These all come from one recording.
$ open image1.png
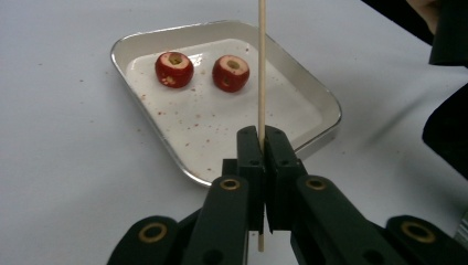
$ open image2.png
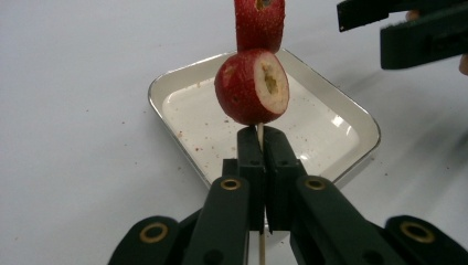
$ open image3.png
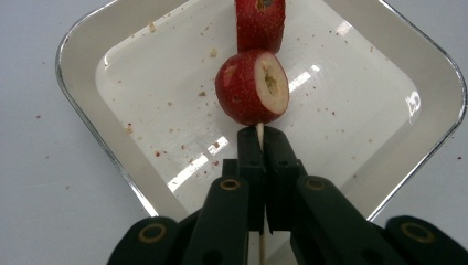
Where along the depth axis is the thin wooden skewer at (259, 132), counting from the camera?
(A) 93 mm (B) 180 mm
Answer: A
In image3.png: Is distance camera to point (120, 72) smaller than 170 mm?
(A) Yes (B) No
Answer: A
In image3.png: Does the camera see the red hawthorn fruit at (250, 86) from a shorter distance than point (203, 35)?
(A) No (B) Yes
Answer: B
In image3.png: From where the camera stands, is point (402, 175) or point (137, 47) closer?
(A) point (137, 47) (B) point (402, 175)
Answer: B
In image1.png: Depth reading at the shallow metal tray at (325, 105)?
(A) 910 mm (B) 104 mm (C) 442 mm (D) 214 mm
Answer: D
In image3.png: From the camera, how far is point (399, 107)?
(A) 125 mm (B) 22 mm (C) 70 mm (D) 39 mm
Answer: A
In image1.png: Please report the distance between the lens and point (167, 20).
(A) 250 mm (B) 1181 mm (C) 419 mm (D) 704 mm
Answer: A
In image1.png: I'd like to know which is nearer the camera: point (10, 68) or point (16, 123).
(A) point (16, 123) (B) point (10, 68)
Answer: A
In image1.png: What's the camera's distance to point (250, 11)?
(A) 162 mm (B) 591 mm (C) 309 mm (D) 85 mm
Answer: C
